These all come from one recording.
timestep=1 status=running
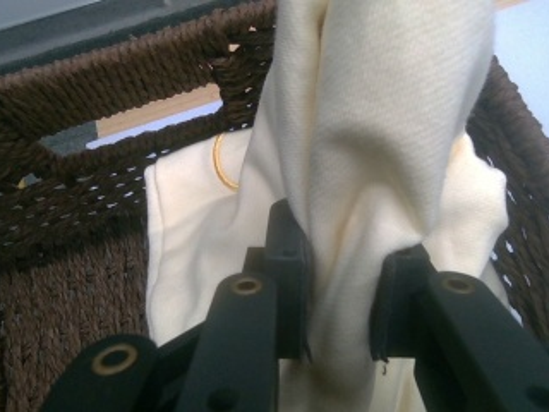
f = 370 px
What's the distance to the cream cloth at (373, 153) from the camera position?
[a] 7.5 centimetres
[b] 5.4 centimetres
a
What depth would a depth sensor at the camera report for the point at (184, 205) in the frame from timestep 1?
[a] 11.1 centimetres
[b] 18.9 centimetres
b
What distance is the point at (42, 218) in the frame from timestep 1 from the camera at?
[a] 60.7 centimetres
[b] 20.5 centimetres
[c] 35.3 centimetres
b
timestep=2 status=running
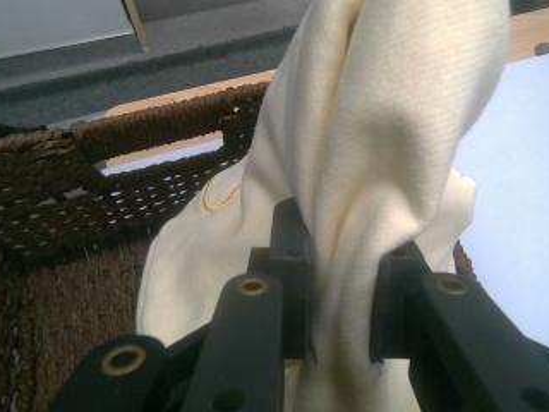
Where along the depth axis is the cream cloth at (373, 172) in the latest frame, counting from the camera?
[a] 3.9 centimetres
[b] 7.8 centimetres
b
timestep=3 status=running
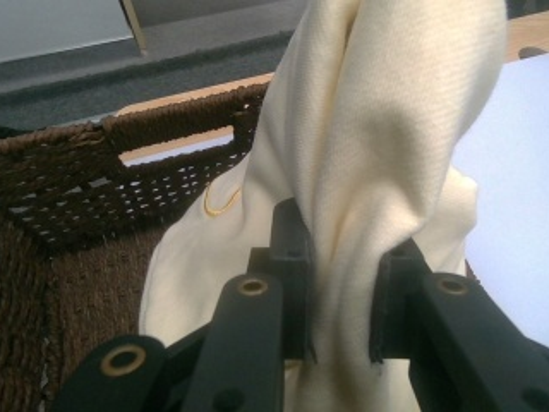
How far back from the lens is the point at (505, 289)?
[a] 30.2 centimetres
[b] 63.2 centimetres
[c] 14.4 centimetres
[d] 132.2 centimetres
a
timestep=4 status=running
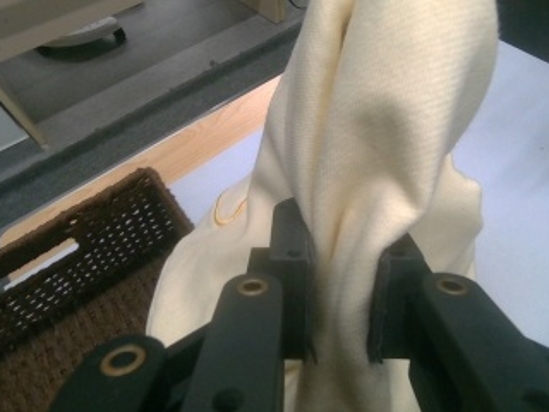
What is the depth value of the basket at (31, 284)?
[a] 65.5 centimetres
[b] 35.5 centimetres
b
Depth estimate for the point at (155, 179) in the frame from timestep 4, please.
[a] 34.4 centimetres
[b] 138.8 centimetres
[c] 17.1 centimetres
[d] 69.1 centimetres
a
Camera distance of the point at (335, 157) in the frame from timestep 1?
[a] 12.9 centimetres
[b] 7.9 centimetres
b
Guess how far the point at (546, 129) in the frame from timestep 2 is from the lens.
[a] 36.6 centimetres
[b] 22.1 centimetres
a
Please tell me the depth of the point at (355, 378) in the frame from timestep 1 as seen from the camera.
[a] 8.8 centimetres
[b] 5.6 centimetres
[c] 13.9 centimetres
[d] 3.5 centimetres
a
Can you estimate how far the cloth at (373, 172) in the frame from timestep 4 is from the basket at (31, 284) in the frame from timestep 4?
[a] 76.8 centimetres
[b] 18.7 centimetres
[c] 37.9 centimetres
c
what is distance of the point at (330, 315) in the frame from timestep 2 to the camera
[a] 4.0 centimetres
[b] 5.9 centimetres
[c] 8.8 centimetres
c
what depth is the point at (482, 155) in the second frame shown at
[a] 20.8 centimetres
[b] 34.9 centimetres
b
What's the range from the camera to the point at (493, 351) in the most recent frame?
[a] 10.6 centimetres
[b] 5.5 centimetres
b
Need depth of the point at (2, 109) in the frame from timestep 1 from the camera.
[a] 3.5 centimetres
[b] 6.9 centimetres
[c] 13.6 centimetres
c
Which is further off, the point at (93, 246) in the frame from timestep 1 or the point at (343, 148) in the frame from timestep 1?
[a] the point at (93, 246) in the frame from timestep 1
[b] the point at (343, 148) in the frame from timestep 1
a
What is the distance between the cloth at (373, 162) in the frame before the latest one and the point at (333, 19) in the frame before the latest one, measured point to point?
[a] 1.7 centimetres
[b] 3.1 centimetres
b
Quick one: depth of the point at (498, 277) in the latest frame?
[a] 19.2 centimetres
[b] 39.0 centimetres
b
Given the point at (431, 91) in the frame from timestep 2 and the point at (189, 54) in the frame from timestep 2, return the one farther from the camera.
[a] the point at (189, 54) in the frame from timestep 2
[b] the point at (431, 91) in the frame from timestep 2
a
